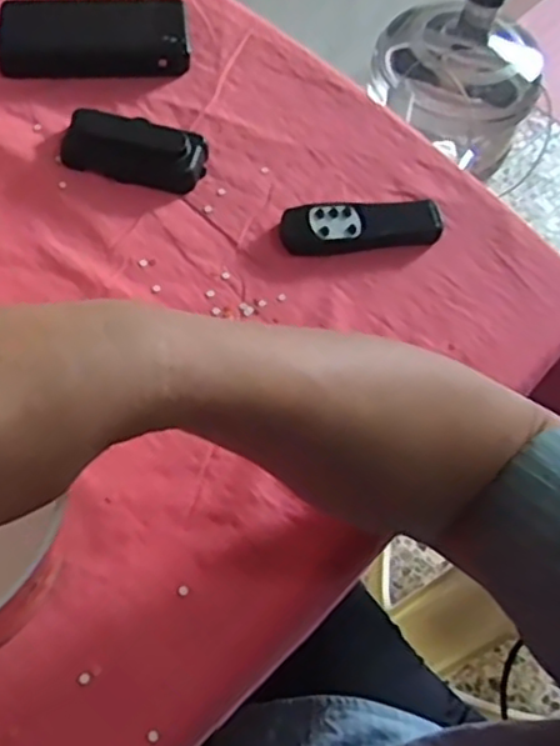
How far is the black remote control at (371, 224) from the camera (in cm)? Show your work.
Opposite edges: (277, 231), (444, 225)
Actual size across the view ≈ 11.9 cm
Size in the image = √((444 − 277)² + (231 − 225)²) = 167 px
Focal length ≈ 790 px
Depth = focal length × actual size / size in the image = 790 × 11.9 / 167 = 56.3 cm
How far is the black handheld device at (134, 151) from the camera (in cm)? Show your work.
Opposite edges: (64, 134), (206, 169)
Actual size across the view ≈ 11.0 cm
Size in the image = √((206 − 64)² + (169 − 134)²) = 146 px
Depth = focal length × actual size / size in the image = 790 × 11.0 / 146 = 59.5 cm
